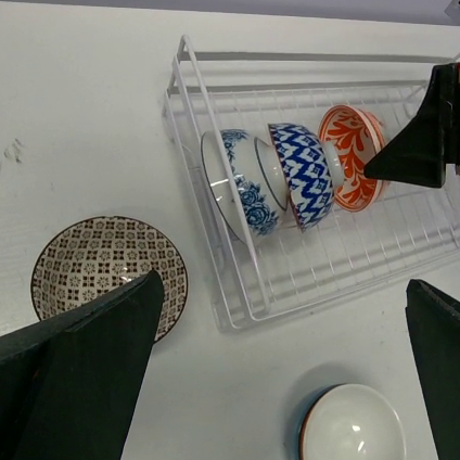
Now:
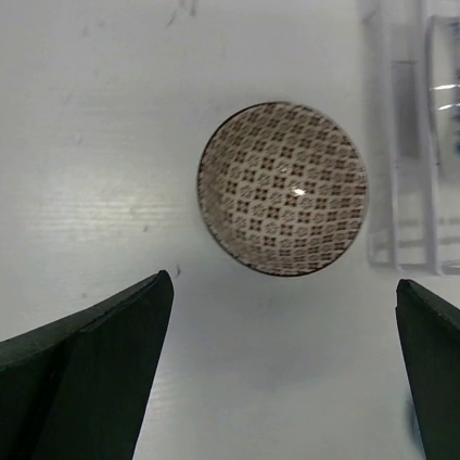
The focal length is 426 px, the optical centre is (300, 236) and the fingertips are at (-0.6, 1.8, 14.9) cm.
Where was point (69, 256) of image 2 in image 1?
out of view
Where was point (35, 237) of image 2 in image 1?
out of view
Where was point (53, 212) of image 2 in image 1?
out of view
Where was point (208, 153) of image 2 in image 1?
[39, 270]
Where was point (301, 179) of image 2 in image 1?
[136, 274]
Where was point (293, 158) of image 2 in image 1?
[125, 259]
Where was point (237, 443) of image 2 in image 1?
out of view
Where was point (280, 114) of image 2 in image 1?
[100, 226]
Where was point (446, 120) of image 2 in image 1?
[227, 206]
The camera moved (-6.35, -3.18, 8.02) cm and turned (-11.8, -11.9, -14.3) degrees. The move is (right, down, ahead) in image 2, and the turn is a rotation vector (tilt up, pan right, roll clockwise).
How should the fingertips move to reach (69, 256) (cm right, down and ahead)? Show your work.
In image 1: out of view, so can't triangulate
Depth ≈ 31.3 cm
Right of the camera = (x - centre x) × depth / focal length = (69 - 300) × 31.3 / 426 = -17.0 cm
Down from the camera = (y - centre y) × depth / focal length = (256 - 236) × 31.3 / 426 = 1.5 cm
Offset = (right, down, depth) - fingertips = (-17.0, 1.5, 31.3) - (-0.6, 1.8, 14.9) = (-16.4, -0.3, 16.4) cm
If I closed now, would that point be between the fingertips? no
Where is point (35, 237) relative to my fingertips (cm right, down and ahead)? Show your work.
In image 1: out of view, so can't triangulate
Depth ≈ 30.6 cm
Right of the camera ≈ -19.3 cm
Down from the camera ≈ 0.1 cm
Offset = (right, down, depth) - fingertips = (-19.3, 0.1, 30.6) - (-0.6, 1.8, 14.9) = (-18.7, -1.7, 15.7) cm
If I closed now, would that point be between the fingertips? no
